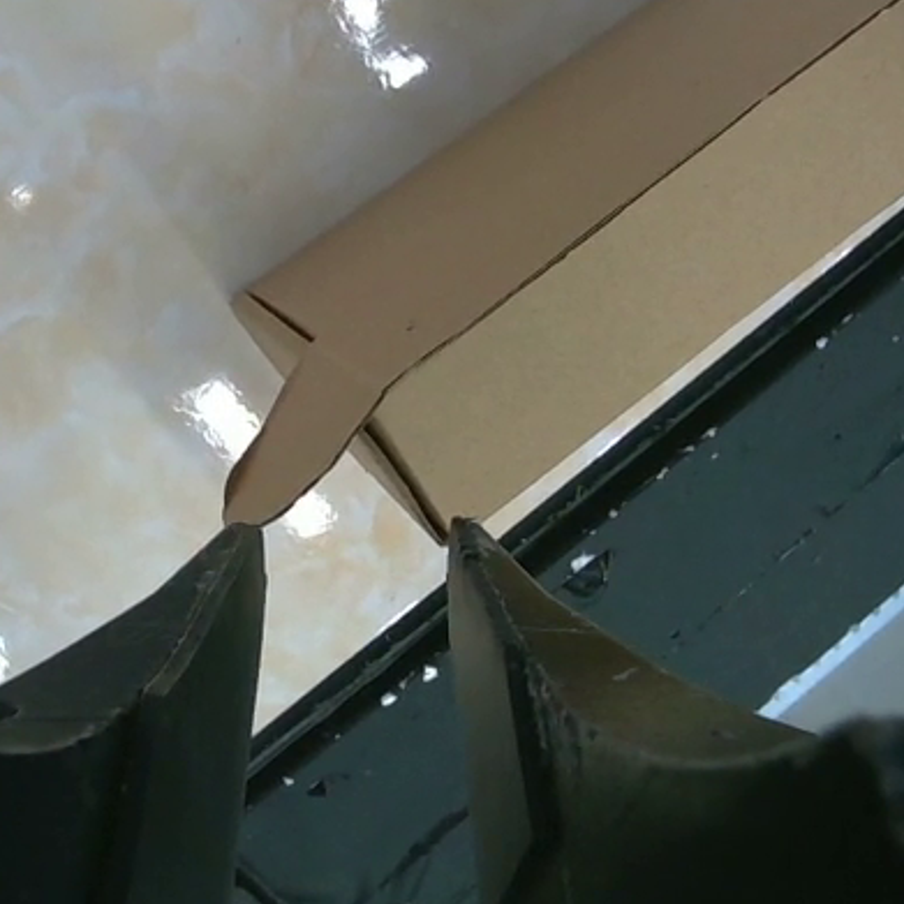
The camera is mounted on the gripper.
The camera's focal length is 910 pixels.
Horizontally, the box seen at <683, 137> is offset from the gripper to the right.
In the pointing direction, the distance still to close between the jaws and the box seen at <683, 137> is 84 mm.
